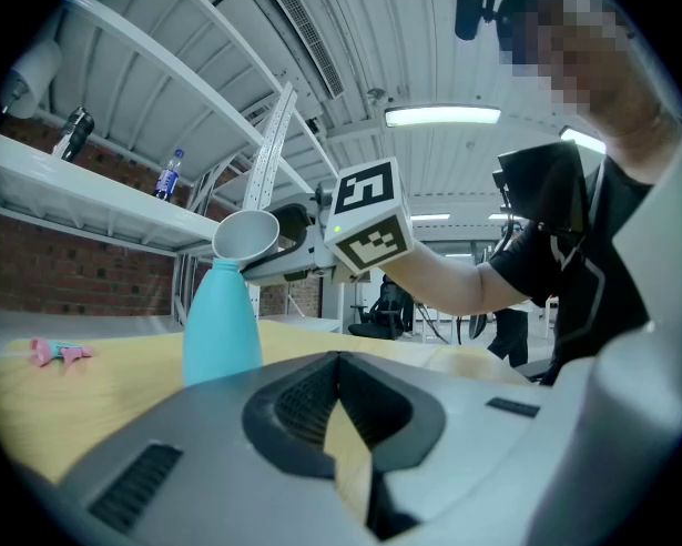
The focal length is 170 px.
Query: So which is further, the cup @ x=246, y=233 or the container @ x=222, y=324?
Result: The cup
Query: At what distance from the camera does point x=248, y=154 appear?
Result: ~1.051 m
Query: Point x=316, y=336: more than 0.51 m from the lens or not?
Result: No
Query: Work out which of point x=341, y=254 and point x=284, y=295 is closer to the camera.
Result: Point x=341, y=254
